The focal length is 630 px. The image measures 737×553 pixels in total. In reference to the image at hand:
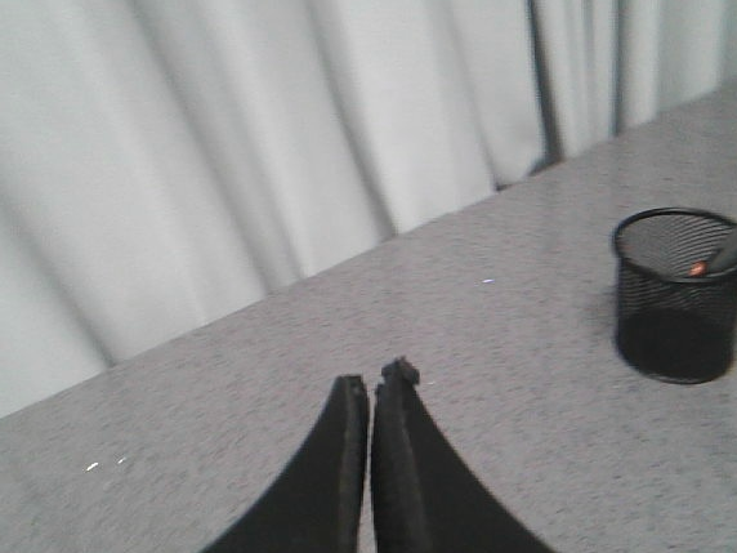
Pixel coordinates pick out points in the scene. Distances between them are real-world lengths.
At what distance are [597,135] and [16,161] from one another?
63.2cm

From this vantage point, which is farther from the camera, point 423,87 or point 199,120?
point 423,87

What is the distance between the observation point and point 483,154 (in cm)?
67.8

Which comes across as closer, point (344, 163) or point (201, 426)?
point (201, 426)

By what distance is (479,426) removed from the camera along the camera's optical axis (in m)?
0.46

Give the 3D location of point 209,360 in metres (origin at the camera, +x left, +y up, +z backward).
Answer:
(0.141, -0.074, -0.570)

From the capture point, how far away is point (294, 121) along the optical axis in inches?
21.86

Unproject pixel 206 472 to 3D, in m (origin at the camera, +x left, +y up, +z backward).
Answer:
(0.117, -0.142, -0.474)

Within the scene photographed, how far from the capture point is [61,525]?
461 millimetres

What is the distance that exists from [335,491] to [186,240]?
503mm

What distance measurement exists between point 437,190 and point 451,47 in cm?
14.7

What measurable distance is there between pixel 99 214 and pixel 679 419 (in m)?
0.47

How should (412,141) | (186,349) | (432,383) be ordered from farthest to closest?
(412,141) → (186,349) → (432,383)

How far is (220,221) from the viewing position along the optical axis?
1.855 feet

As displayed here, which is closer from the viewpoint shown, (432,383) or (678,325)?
(678,325)

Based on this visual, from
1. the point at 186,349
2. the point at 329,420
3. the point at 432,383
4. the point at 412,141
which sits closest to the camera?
the point at 329,420

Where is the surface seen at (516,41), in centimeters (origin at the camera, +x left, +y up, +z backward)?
(-15.7, 24.9, -66.6)

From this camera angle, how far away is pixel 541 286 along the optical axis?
1.862 ft

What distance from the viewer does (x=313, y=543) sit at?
0.219ft

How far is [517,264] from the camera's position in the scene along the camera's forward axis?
59.8cm

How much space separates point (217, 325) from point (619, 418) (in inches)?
14.13

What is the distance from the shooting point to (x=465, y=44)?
0.64 meters

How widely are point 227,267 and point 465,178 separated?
0.876 ft
